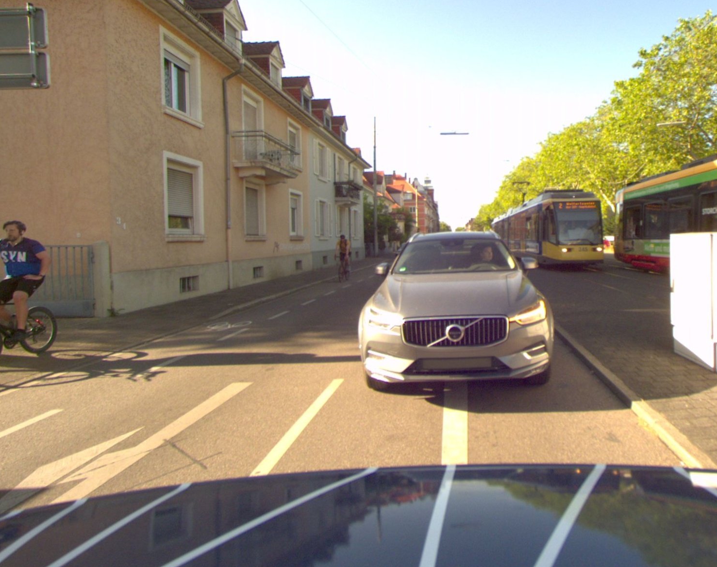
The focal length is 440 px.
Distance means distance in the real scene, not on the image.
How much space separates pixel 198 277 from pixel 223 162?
381 centimetres

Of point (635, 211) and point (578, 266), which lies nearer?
point (635, 211)

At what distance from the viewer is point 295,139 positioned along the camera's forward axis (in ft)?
70.0

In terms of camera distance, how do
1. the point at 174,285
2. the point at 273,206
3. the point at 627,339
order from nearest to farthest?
the point at 627,339
the point at 174,285
the point at 273,206

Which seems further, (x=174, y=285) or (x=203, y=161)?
(x=203, y=161)

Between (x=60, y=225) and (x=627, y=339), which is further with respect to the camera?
(x=60, y=225)

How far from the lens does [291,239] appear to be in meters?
20.3

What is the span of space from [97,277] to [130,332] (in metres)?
1.48

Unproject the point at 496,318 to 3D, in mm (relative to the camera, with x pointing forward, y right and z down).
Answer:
(3766, 1225, 313)

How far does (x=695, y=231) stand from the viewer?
1180 cm

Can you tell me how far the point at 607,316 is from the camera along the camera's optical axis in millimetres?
7600

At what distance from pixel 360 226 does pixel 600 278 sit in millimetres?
21682

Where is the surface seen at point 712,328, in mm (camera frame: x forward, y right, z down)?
(3782, 3479, 468)

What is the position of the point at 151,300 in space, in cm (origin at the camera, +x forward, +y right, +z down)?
(1177, -467, 32)

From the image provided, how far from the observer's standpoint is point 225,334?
9294 millimetres

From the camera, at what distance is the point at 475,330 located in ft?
12.2

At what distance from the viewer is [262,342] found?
27.5 feet

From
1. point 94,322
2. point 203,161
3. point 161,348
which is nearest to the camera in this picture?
point 161,348

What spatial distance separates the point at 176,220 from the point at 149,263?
1.76m

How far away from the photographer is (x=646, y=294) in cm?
986

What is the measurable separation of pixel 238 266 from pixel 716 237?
563 inches

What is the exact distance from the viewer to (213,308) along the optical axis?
39.6 ft

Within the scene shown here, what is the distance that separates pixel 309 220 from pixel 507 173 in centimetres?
6016
